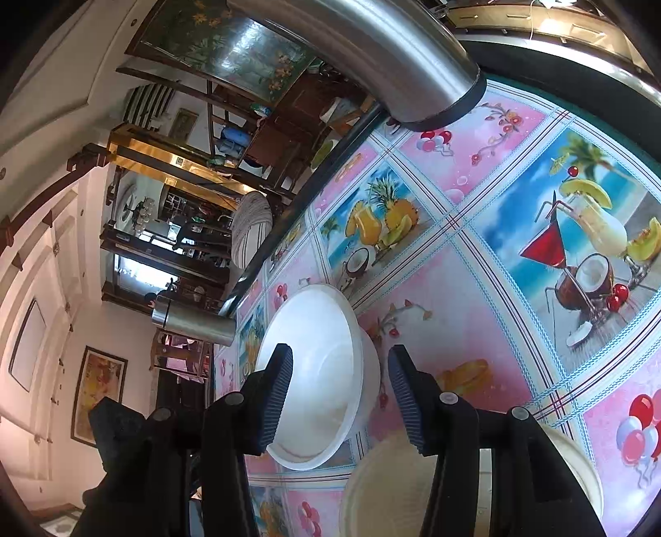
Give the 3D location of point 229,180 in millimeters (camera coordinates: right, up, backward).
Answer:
(-1340, 1287, -2767)

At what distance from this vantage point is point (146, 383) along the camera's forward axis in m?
3.402

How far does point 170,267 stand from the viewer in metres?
3.632

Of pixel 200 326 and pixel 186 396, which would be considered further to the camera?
pixel 186 396

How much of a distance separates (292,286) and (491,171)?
0.915ft

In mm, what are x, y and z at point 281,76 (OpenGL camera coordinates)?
(-625, 2315, -2079)

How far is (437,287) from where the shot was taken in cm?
17.4

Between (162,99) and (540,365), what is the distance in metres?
5.923

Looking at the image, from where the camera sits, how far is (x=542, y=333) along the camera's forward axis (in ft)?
0.344

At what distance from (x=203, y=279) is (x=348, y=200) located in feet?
13.914

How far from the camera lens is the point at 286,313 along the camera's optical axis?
0.231 metres

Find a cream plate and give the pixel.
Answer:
(384, 483)

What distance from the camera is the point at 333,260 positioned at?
29.0 cm

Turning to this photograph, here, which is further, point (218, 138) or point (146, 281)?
point (146, 281)

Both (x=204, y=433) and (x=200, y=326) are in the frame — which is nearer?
(x=204, y=433)

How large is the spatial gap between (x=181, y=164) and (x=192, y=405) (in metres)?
3.519

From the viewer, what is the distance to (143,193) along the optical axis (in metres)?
4.413

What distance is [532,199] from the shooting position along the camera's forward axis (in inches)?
4.98
